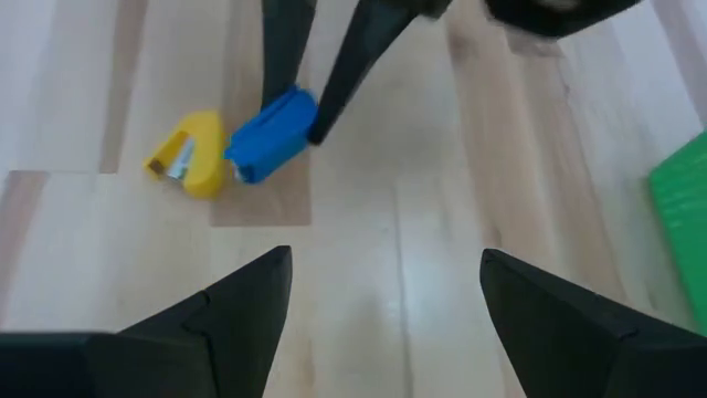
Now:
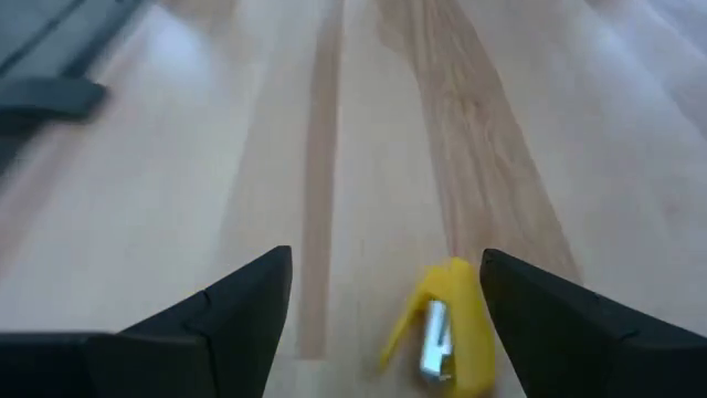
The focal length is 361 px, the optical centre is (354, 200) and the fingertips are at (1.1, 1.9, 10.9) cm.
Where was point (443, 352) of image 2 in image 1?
[184, 166]
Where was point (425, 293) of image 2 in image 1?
[182, 131]
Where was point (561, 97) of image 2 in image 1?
out of view
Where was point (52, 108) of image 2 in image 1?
out of view
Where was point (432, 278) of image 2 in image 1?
[188, 121]
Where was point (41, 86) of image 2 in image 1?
out of view
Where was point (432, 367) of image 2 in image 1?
[177, 175]
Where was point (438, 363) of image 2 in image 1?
[179, 172]
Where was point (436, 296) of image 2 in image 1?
[189, 134]
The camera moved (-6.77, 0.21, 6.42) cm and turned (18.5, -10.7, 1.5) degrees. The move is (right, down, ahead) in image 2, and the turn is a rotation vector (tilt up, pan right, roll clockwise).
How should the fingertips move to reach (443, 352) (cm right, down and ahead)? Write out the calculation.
In image 1: (184, 166)
Lens distortion: small
Without the rotation = (184, 166) rotated by (-18.5, 10.7, -1.5) degrees = (259, 286)
Shift in x = 259 - 443 = -184 px
Pixels from centre = 259 - 354 = -95 px
Depth = (focal length * move right - pixels from centre * move ahead) / shift = (361 * (-6.77) - (-95) * 6.42) / (-184) = (-2443.97 - (-609.9)) / (-184) = -1834.07 / (-184) = 10.0 cm
Right of the camera = (x - centre x) * depth / focal length = (443 - 354) * 10.0 / 361 = 2.5 cm
Down from the camera = (y - centre y) * depth / focal length = (352 - 200) * 10.0 / 361 = 4.2 cm
Offset = (right, down, depth) - fingertips = (2.5, 4.2, 10.0) - (1.1, 1.9, 10.9) = (1.4, 2.3, -0.9) cm
If I closed now, would that point be between the fingertips? no
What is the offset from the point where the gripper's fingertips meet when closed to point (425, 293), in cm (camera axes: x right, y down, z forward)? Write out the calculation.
In image 1: (182, 131)
Lens distortion: small
Without the rotation = (182, 131) rotated by (-18.5, 10.7, -1.5) degrees = (260, 253)
Shift in x = 260 - 425 = -165 px
Pixels from centre = 260 - 354 = -94 px
Depth = (focal length * move right - pixels from centre * move ahead) / shift = (361 * (-6.77) - (-94) * 6.42) / (-165) = (-2443.97 - (-603.48)) / (-165) = -1840.49 / (-165) = 11.2 cm
Right of the camera = (x - centre x) * depth / focal length = (425 - 354) * 11.2 / 361 = 2.2 cm
Down from the camera = (y - centre y) * depth / focal length = (293 - 200) * 11.2 / 361 = 2.9 cm
Offset = (right, down, depth) - fingertips = (2.2, 2.9, 11.2) - (1.1, 1.9, 10.9) = (1.1, 1.0, 0.3) cm
If I closed now, would that point be between the fingertips? maybe
